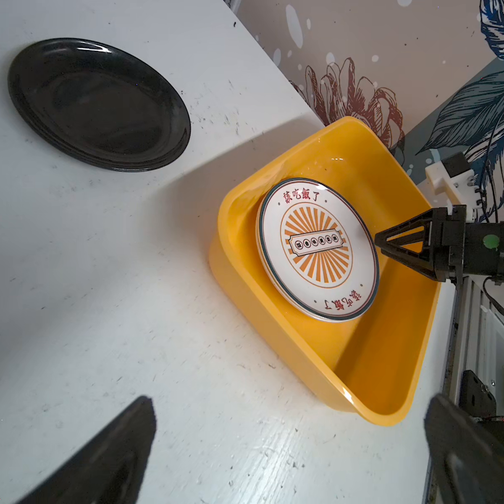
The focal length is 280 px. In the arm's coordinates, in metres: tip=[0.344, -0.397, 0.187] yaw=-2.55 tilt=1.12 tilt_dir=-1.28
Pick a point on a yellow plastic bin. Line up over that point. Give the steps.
Yellow plastic bin: at (356, 361)
Where the gripper would land: (168, 427)
Offset right in the picture ~ 0.199 m
Offset up in the picture ~ 0.064 m
Picture right, in the arm's axes = (cos(yaw), sin(yaw)) = (cos(-2.55), sin(-2.55)) = (-0.830, -0.558)
Picture up, in the arm's axes = (-sin(yaw), cos(yaw)) = (0.558, -0.830)
Move = offset right * picture right + offset up * picture up = 0.199 * (-0.830, -0.558) + 0.064 * (0.558, -0.830) = (-0.129, -0.164) m
Goal = tip + move = (0.344, -0.397) + (-0.129, -0.164) = (0.215, -0.561) m
Distance to move = sqrt((-0.129)**2 + (-0.164)**2) = 0.209 m
Already lined up (within 0.02 m)? 0.209 >= 0.02, so no
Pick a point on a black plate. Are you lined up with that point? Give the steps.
Black plate: at (99, 103)
Where the gripper would land: (168, 427)
Offset right in the picture ~ -0.126 m
Offset up in the picture ~ 0.262 m
Picture right, in the arm's axes = (cos(yaw), sin(yaw)) = (cos(-2.55), sin(-2.55)) = (-0.830, -0.558)
Picture up, in the arm's axes = (-sin(yaw), cos(yaw)) = (0.558, -0.830)
Move = offset right * picture right + offset up * picture up = -0.126 * (-0.830, -0.558) + 0.262 * (0.558, -0.830) = (0.251, -0.147) m
Goal = tip + move = (0.344, -0.397) + (0.251, -0.147) = (0.595, -0.544) m
Distance to move = sqrt(0.251**2 + (-0.147)**2) = 0.291 m
Lined up (within 0.02 m)? 0.291 >= 0.02, so no
